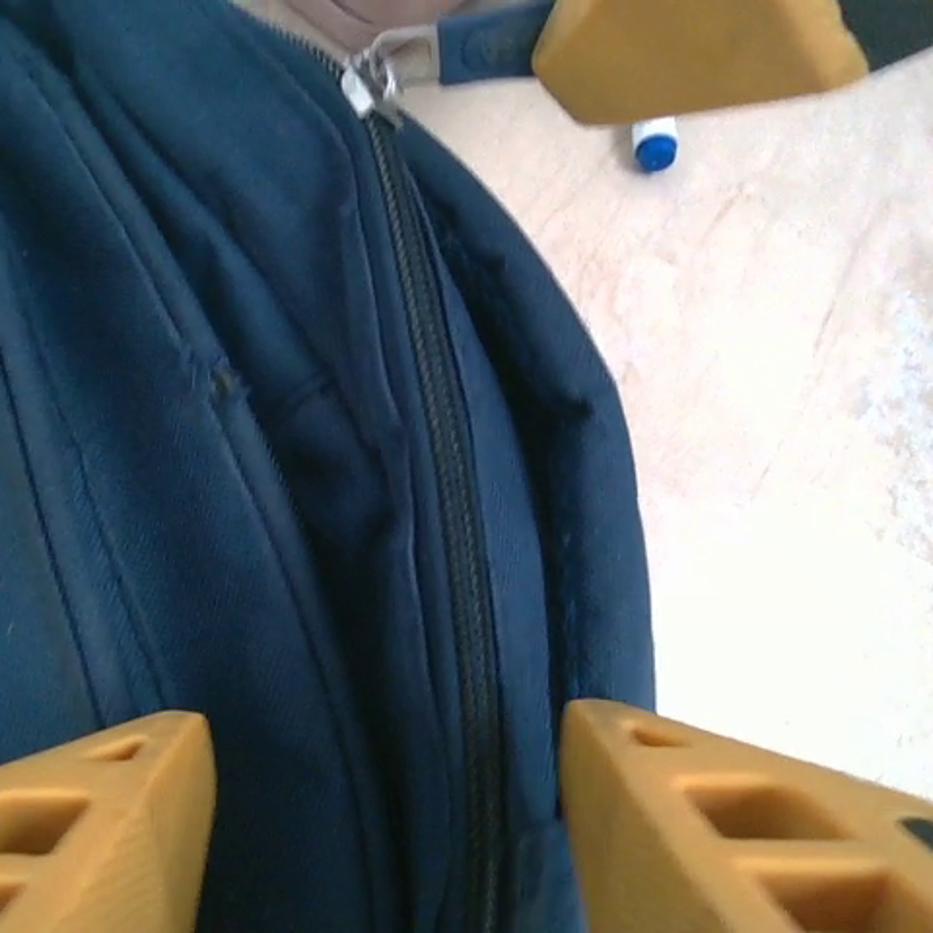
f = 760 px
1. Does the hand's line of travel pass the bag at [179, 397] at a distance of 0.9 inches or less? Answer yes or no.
no
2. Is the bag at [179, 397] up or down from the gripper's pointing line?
up
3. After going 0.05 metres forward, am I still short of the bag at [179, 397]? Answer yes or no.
no
